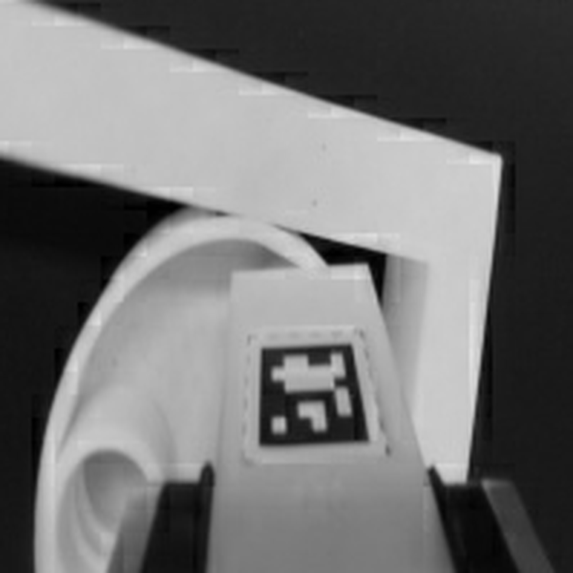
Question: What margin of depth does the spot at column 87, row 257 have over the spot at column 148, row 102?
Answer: 2.8 cm

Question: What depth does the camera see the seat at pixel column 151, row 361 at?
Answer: 13.9 cm

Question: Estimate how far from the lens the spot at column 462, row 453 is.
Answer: 14.0 cm

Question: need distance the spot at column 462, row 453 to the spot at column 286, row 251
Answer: 6.6 cm

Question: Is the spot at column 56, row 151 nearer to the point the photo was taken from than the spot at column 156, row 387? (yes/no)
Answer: yes

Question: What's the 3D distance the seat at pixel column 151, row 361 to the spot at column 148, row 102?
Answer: 4.8 cm

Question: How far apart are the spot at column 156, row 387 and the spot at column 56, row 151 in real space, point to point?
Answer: 5.0 cm

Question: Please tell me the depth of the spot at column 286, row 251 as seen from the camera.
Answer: 12.4 cm

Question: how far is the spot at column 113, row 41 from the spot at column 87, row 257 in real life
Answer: 4.6 cm

